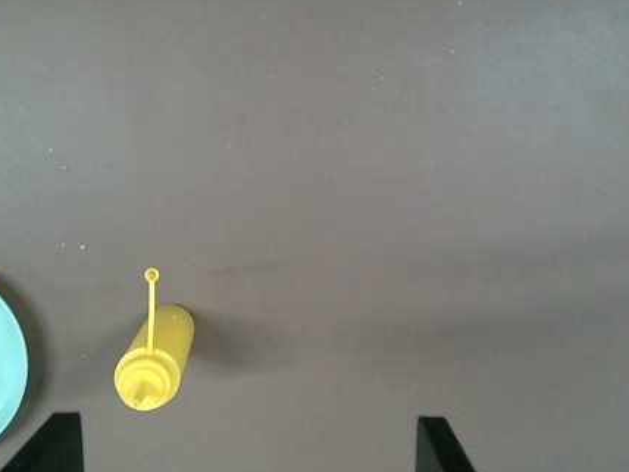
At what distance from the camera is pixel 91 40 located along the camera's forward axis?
0.51 m

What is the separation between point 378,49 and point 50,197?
340mm

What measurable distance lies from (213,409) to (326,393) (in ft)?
0.37

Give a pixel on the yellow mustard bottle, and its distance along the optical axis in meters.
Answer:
[155,362], 0.406 meters

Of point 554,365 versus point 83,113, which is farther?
point 554,365

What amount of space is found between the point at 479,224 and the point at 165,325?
0.31m

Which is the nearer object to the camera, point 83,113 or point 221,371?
point 83,113

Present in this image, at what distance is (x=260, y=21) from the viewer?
0.52m

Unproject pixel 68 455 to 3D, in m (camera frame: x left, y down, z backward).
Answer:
(0.061, 0.055, -0.140)

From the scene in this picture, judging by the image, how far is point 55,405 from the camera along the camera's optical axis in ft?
1.81

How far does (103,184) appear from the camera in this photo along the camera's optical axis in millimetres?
529

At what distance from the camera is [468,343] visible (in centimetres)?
58.0

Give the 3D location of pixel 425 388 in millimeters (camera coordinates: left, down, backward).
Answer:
(-111, 154, -582)

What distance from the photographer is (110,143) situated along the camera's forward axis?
1.723ft

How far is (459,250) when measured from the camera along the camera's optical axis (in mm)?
568

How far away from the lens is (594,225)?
57.8cm

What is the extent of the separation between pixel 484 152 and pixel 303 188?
18.0 cm
